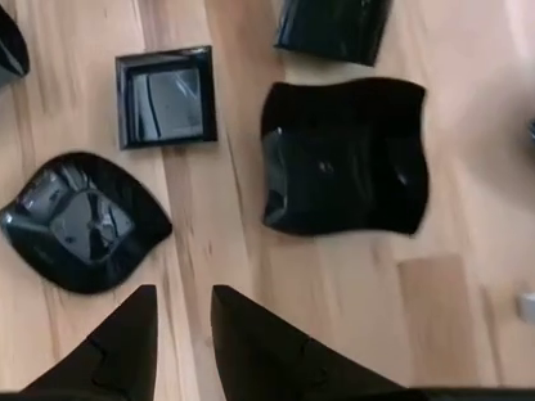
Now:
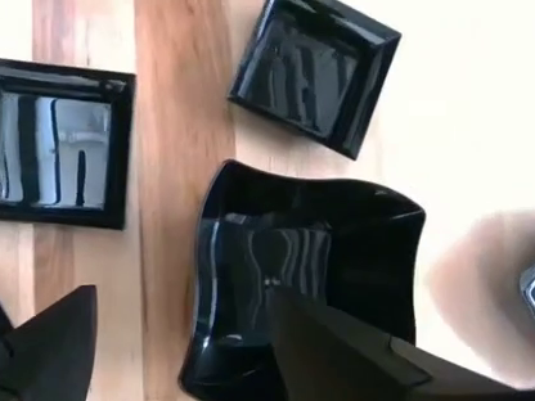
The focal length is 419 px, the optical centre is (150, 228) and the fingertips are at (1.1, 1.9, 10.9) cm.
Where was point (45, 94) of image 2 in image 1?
[158, 71]
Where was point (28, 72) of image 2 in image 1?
[146, 59]
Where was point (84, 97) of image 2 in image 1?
[181, 67]
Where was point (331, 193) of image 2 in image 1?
[350, 90]
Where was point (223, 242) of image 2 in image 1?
[284, 140]
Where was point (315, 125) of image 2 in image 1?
[339, 49]
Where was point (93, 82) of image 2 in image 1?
[186, 58]
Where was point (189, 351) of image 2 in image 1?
[266, 205]
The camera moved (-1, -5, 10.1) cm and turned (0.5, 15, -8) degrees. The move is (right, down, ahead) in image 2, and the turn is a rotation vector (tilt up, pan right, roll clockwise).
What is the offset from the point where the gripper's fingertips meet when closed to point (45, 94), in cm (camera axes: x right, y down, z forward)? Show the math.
In image 1: (158, 71)
Lens distortion: small
With the camera's turn undone = (158, 71) rotated by (-0.5, -15, 8) degrees = (69, 67)
Shift in y = 67 - 94 = -27 px
Pixels from centre = 67 - 228 = -161 px
Depth = (focal length * move down - pixels from centre * move ahead) / shift = (419 * (-5) - (-161) * 10.1) / (-27) = (-2095 - (-1626.1)) / (-27) = -468.9 / (-27) = 17.4 cm
Right of the camera = (x - centre x) * depth / focal length = (45 - 150) * 17.4 / 419 = -4.4 cm
Down from the camera = (y - centre y) * depth / focal length = (94 - 228) * 17.4 / 419 = -5.6 cm
Offset = (right, down, depth) - fingertips = (-4.4, -5.6, 17.4) - (1.1, 1.9, 10.9) = (-5.5, -7.5, 6.5) cm
Is that point where the fingertips would close? no
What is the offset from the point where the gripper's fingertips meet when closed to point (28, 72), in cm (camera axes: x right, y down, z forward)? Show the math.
In image 1: (146, 59)
Lens distortion: small
With the camera's turn undone = (146, 59) rotated by (-0.5, -15, 8) degrees = (59, 52)
Shift in x = 59 - 28 = 31 px
Pixels from centre = 59 - 150 = -91 px
Depth = (focal length * move right - pixels from centre * move ahead) / shift = (419 * (-1) - (-91) * 10.1) / 31 = (-419 - (-919.1)) / 31 = 500.1 / 31 = 16.1 cm
Right of the camera = (x - centre x) * depth / focal length = (28 - 150) * 16.1 / 419 = -4.7 cm
Down from the camera = (y - centre y) * depth / focal length = (72 - 228) * 16.1 / 419 = -6.0 cm
Offset = (right, down, depth) - fingertips = (-4.7, -6.0, 16.1) - (1.1, 1.9, 10.9) = (-5.8, -7.9, 5.2) cm
Is that point where the fingertips would close? no
